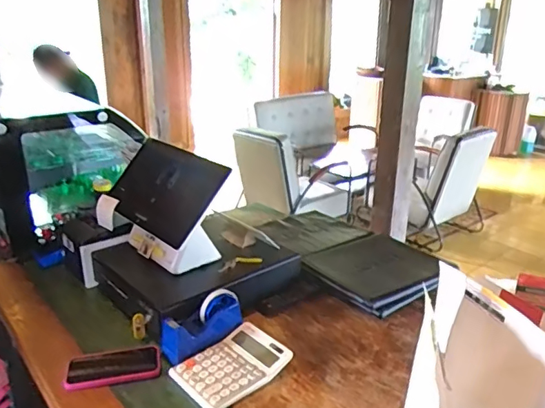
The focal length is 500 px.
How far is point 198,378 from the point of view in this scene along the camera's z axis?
0.872 m

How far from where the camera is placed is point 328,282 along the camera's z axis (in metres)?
1.136

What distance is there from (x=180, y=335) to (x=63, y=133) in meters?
1.389

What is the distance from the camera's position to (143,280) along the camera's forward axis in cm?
112.4

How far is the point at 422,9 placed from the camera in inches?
82.99

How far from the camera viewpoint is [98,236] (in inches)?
48.11

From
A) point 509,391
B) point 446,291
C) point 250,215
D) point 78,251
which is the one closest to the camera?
point 509,391

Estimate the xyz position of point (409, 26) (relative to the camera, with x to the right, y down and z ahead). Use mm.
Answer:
(596, -773, 2162)

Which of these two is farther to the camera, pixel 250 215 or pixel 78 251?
pixel 250 215

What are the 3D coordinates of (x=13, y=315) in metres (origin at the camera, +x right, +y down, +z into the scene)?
(-0.572, 0.246, 1.098)

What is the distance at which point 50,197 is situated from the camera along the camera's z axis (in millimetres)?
1756

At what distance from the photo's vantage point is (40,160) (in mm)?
1983

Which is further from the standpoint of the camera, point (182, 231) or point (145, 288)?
point (145, 288)

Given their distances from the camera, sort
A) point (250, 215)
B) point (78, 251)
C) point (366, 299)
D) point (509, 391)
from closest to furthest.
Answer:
point (509, 391), point (366, 299), point (78, 251), point (250, 215)

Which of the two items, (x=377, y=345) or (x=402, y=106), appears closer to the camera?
(x=377, y=345)

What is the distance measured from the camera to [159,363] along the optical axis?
3.036 feet

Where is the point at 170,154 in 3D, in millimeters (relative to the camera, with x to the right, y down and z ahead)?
(-231, -113, 1128)

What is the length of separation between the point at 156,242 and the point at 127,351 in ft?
0.837

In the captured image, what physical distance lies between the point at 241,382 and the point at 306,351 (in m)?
0.166

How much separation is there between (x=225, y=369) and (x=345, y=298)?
35.0 centimetres

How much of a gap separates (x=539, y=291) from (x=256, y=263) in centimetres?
57.2

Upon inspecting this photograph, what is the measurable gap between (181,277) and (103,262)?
230mm

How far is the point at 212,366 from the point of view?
2.944 feet
